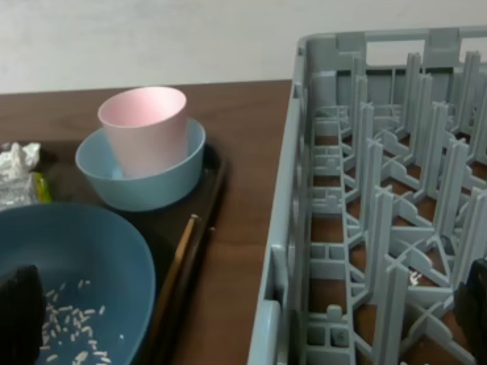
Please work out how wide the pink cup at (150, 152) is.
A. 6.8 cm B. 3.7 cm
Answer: A.
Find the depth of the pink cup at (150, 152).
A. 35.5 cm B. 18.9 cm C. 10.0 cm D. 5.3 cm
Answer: A.
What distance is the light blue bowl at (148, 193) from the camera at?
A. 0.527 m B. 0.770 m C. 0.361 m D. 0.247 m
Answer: C.
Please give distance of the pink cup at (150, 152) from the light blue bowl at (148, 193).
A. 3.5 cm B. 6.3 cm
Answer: A.
